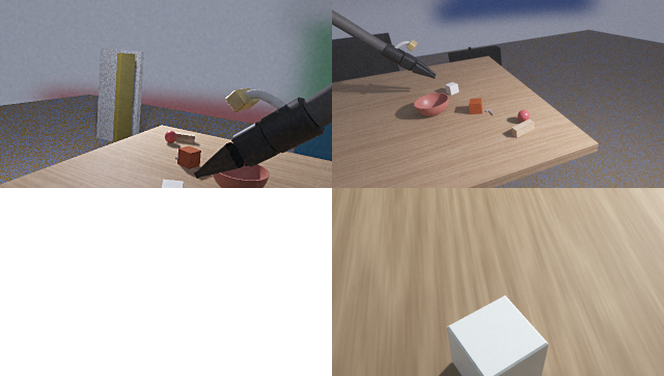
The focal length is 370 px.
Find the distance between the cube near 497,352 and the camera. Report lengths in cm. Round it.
19cm.
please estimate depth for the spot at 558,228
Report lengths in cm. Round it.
Around 32cm.
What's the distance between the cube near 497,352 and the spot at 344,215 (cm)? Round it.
Estimated: 21cm.
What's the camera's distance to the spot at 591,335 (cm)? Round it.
About 25cm from the camera.
